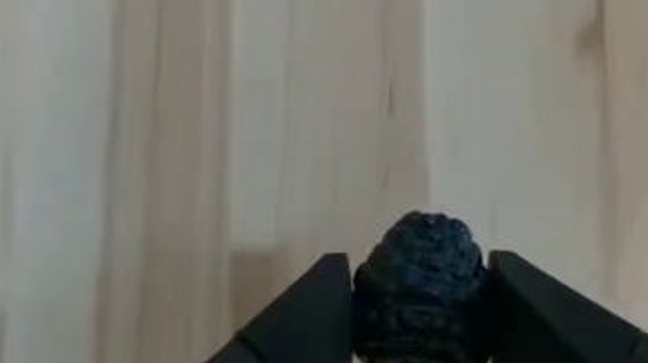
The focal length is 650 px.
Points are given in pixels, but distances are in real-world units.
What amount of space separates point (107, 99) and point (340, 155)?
0.166ft

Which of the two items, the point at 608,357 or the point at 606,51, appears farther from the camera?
the point at 606,51

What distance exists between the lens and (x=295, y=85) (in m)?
0.145

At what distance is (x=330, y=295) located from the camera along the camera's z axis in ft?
0.287

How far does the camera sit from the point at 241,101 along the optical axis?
0.143 meters

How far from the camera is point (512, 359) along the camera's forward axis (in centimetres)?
8.9

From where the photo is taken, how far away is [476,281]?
9.4cm

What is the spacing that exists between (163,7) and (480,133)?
0.248 ft

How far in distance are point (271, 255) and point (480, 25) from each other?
72mm

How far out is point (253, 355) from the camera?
70 millimetres

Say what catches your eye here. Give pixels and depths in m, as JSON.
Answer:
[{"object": "small dark bumpy berry", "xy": [420, 297], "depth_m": 0.091}]

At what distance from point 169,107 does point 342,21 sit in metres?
0.043

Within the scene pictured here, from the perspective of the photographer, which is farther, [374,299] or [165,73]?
[165,73]

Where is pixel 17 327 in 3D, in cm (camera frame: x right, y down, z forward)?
(-6.0, 2.9, 13.3)

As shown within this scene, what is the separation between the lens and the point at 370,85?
5.77 inches

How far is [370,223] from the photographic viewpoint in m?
0.142

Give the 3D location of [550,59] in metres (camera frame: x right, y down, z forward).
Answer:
(0.054, -0.029, 0.152)
